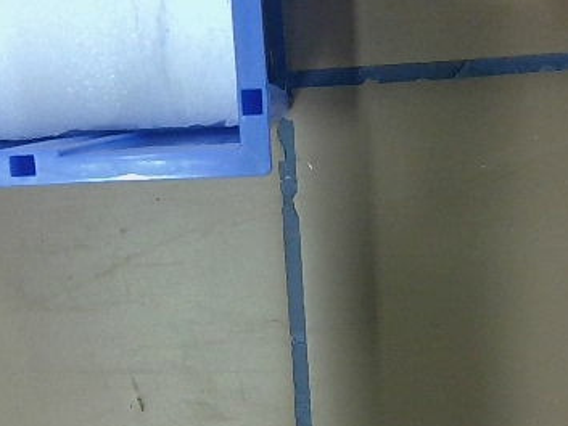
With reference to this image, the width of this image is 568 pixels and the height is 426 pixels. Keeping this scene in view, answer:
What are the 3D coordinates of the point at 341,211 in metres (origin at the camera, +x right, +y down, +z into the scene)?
(0.035, -0.001, 0.448)

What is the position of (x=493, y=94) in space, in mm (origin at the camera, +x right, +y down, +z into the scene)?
(121, -69, 433)

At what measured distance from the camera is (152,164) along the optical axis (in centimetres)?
30.6

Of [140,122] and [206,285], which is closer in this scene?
[140,122]

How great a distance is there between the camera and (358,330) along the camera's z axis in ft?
1.50

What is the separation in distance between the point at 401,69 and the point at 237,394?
0.732 feet

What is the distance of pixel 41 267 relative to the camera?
46.4 centimetres

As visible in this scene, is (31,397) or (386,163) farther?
(31,397)

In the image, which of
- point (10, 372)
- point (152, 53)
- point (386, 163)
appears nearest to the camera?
point (152, 53)

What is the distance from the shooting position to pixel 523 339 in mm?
453

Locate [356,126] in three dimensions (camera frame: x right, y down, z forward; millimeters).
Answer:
(43, -51, 440)

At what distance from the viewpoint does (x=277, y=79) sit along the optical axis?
1.419 feet

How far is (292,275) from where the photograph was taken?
455mm

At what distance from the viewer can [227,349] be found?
0.47 m

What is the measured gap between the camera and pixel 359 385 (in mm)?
463

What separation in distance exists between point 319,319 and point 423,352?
0.225 ft

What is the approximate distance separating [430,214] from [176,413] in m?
0.20

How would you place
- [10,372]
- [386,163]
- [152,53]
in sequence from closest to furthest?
[152,53] < [386,163] < [10,372]

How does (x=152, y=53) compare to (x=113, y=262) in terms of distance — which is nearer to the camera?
(x=152, y=53)

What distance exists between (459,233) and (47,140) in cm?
24.1

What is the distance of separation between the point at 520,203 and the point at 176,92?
21.0 cm

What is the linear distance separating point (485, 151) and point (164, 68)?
0.620 feet

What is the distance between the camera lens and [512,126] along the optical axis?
435 mm
